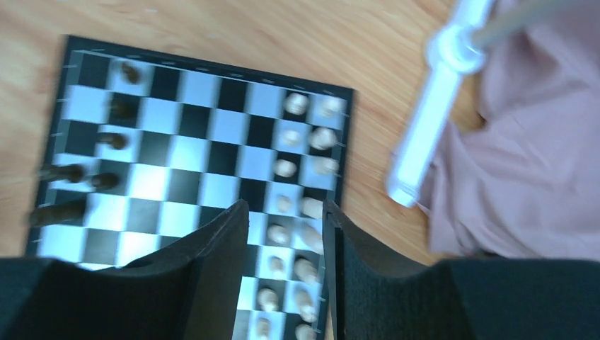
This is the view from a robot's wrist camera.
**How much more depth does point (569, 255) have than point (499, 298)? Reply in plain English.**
Close to 8.8 inches.

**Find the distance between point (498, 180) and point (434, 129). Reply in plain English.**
It comes to 3.2 inches.

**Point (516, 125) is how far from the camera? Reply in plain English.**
Roughly 11.9 inches from the viewpoint.

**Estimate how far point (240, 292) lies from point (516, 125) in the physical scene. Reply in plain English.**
It comes to 12.6 inches.

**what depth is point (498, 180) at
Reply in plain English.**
Looks like 11.2 inches.

